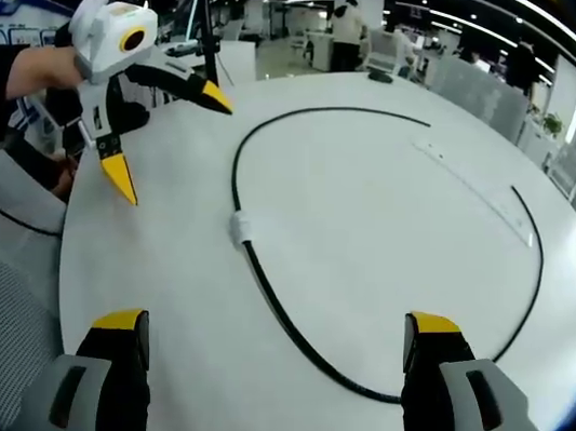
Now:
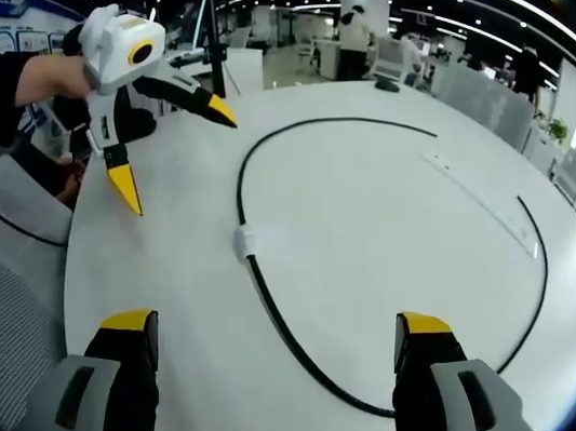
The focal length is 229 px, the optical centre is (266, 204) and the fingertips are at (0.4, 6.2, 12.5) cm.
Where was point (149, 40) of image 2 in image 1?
[141, 26]
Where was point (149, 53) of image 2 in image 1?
[141, 40]
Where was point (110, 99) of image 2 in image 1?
[102, 89]
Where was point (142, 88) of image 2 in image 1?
[134, 76]
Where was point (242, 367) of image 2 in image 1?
[241, 359]
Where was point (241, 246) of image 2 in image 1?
[237, 232]
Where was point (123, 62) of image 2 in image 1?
[115, 49]
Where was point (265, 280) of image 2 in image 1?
[261, 266]
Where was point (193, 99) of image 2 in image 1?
[187, 86]
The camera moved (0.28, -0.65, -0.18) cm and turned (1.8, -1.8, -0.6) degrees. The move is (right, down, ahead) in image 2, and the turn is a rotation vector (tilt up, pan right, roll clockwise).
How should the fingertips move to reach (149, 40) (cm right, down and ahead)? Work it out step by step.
In image 1: (141, 26)
Lens distortion: too large to triangulate
Depth ≈ 14.5 cm
Right of the camera ≈ -10.5 cm
Down from the camera ≈ -14.6 cm
From the fingertips = (right, down, depth) − fingertips = (-10.5, -14.6, 14.5) − (0.4, 6.2, 12.5) = (-10.9, -20.8, 2.0) cm
Between the fingers? no
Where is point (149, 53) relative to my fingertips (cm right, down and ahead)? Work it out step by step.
In image 1: (141, 40)
Lens distortion: too large to triangulate
Depth ≈ 16.1 cm
Right of the camera ≈ -11.1 cm
Down from the camera ≈ -14.3 cm
From the fingertips = (right, down, depth) − fingertips = (-11.1, -14.3, 16.1) − (0.4, 6.2, 12.5) = (-11.5, -20.5, 3.6) cm
Between the fingers? no
